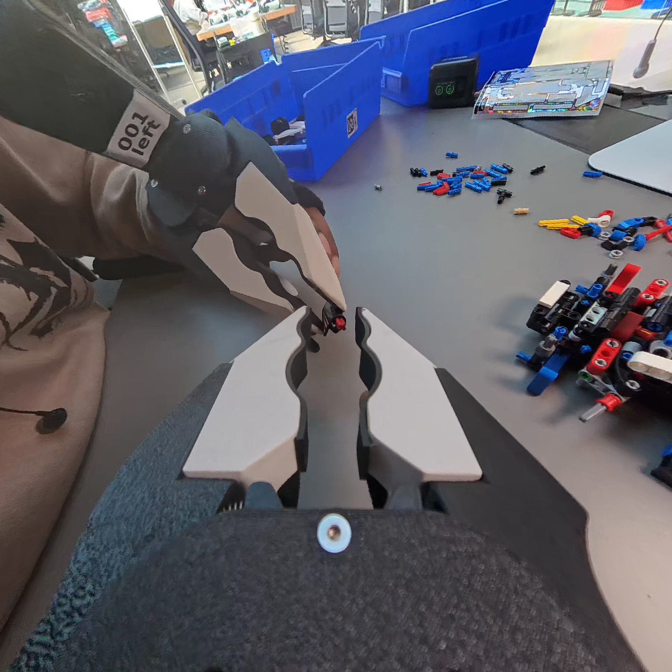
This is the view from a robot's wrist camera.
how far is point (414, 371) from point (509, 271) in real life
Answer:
I get 8 in.
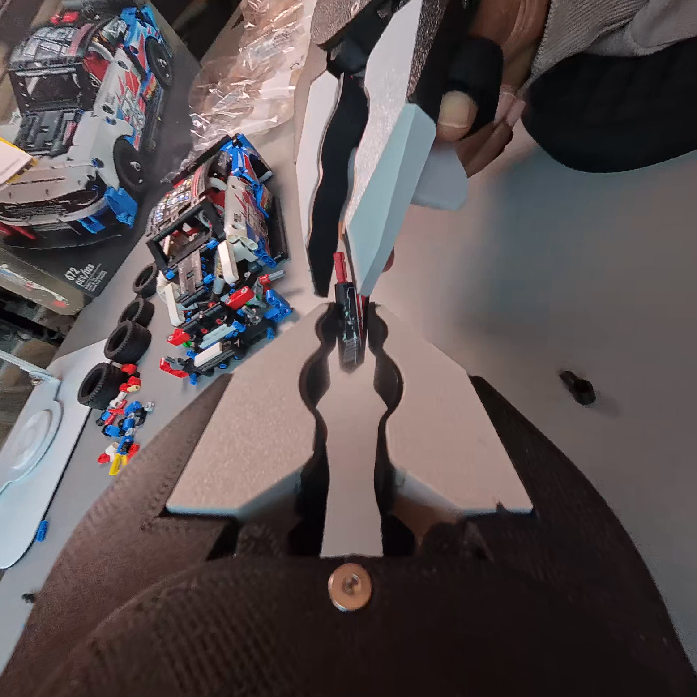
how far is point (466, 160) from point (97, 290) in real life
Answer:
I get 21 in.
